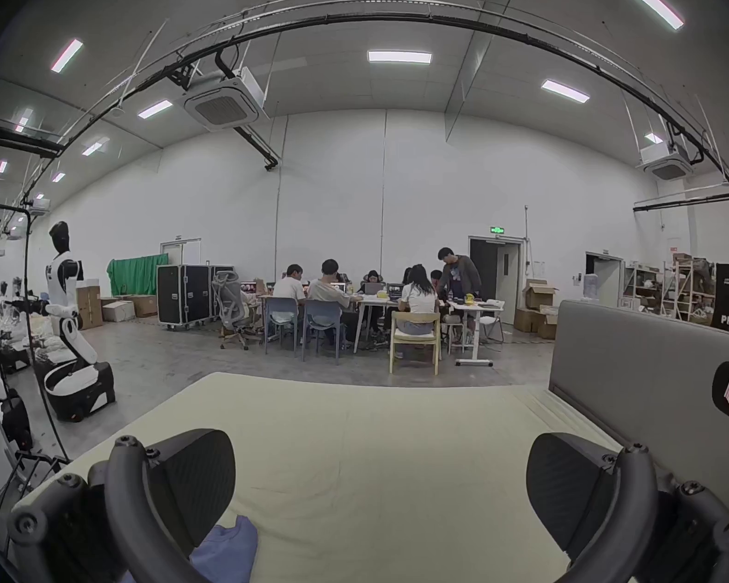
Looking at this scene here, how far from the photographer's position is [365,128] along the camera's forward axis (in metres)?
5.828

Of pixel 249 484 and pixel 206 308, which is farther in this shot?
pixel 206 308

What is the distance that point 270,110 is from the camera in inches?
220.99

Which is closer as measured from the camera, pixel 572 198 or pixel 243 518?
pixel 243 518

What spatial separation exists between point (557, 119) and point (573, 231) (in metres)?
3.102

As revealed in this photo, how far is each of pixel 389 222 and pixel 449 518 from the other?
231.73 inches

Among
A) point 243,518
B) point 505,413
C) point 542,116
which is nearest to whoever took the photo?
point 243,518

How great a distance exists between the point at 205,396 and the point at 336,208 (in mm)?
5496

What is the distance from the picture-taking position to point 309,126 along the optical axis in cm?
593.3

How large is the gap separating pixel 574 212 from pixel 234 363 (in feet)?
27.711

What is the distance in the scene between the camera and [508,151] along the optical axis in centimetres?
557.2

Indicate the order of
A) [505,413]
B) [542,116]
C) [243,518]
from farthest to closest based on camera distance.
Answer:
[542,116], [505,413], [243,518]

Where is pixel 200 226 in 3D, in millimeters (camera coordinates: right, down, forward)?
(-4553, -1839, 6302)

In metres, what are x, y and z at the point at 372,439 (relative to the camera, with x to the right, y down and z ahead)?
(0.022, 0.536, 0.857)

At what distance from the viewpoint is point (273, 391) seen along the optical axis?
123.0cm

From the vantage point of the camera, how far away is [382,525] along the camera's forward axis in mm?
463

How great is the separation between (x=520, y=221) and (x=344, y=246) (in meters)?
4.433

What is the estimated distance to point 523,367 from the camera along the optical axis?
2.904m

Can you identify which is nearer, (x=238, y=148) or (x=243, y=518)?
(x=243, y=518)

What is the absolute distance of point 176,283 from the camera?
4.235 metres

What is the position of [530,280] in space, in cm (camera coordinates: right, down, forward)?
(407.4, -33.1, 563.6)

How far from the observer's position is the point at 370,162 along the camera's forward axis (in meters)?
5.878

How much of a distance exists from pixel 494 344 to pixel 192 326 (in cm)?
606.3
